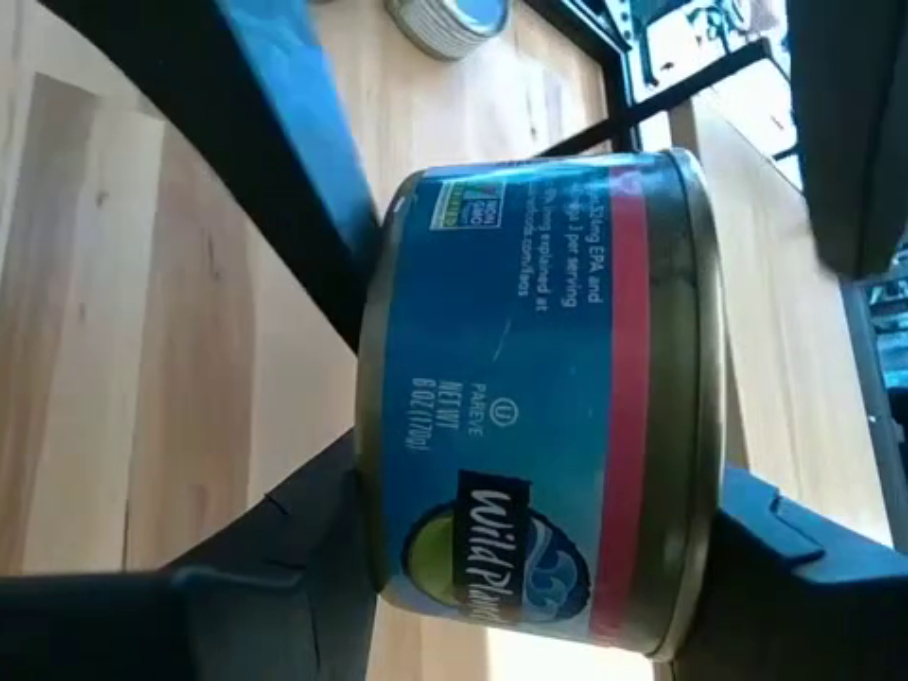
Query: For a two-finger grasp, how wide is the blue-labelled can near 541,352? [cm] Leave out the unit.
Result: 4.4
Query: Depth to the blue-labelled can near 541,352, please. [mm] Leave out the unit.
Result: 73
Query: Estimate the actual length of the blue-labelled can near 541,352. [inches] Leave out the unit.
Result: 2.6
